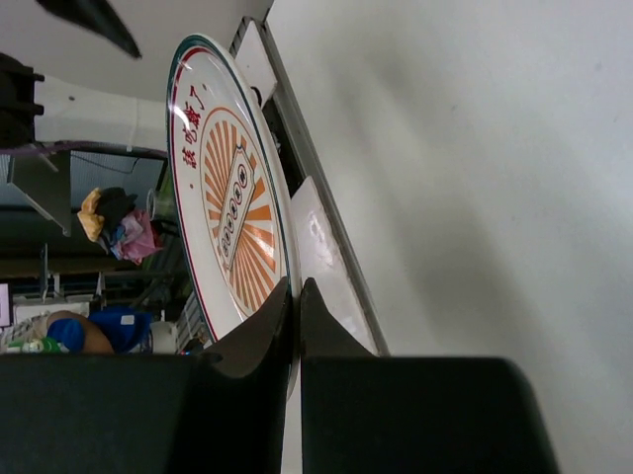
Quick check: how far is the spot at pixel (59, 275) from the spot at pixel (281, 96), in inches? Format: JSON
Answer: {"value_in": 126.0}
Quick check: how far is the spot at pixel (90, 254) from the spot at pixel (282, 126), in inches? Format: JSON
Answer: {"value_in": 150.7}
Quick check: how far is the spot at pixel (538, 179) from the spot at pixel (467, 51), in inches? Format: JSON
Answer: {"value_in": 5.7}
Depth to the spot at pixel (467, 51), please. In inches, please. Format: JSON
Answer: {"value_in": 14.3}
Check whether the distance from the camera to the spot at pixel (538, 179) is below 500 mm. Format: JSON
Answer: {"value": true}
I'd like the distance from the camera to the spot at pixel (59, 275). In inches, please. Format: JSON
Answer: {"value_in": 122.0}
